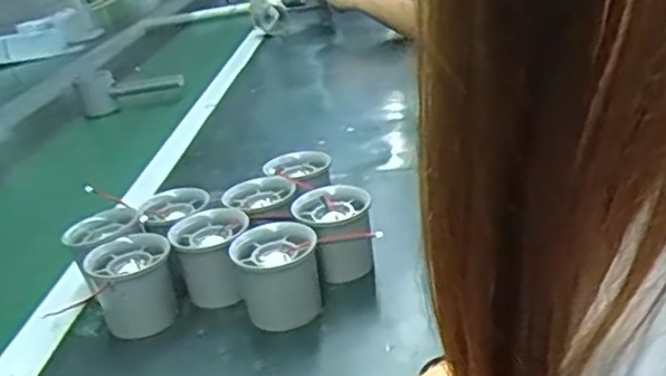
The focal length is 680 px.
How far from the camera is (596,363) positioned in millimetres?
165

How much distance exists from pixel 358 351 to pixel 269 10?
1.115 m

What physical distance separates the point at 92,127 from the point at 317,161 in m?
0.547

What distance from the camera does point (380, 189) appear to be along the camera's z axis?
0.627 metres

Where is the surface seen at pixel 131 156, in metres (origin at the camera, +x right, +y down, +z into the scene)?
(-0.314, -0.050, 1.057)

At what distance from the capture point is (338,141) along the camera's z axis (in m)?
0.766

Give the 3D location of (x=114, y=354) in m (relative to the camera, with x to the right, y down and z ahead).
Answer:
(-0.143, 0.109, 0.446)

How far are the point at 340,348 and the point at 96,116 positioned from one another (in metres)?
0.733

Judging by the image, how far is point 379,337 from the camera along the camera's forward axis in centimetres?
42.6

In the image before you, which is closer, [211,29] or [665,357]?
[665,357]

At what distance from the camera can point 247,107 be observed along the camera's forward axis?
36.57 inches

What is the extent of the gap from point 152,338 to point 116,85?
64.6 cm

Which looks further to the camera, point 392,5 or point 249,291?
point 392,5

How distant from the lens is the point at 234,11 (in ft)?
5.493

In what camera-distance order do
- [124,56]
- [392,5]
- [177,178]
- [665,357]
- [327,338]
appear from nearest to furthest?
[665,357], [327,338], [177,178], [392,5], [124,56]

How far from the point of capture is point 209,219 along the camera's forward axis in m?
0.501

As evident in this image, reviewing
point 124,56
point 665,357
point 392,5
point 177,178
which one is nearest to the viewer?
point 665,357

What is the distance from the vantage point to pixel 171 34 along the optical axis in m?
1.687

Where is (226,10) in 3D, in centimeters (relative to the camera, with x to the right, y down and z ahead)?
(-26.2, -43.5, 166.9)

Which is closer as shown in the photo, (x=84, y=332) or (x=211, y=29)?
(x=84, y=332)

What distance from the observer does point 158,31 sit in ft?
5.511

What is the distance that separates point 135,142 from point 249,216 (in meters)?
0.628

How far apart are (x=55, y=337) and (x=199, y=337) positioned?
10.7 cm
